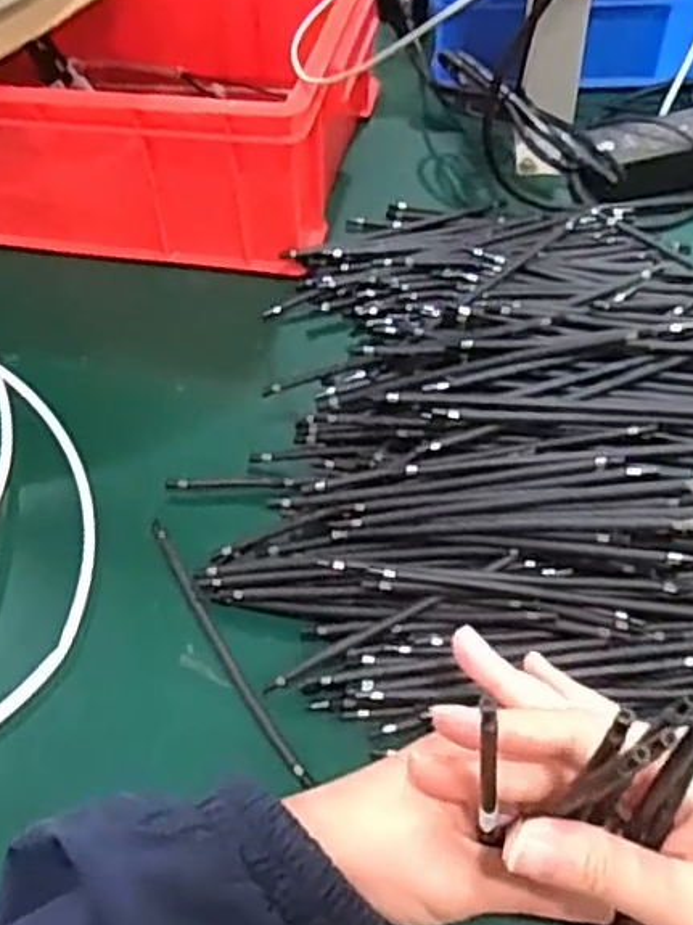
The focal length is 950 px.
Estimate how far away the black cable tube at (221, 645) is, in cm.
45.2
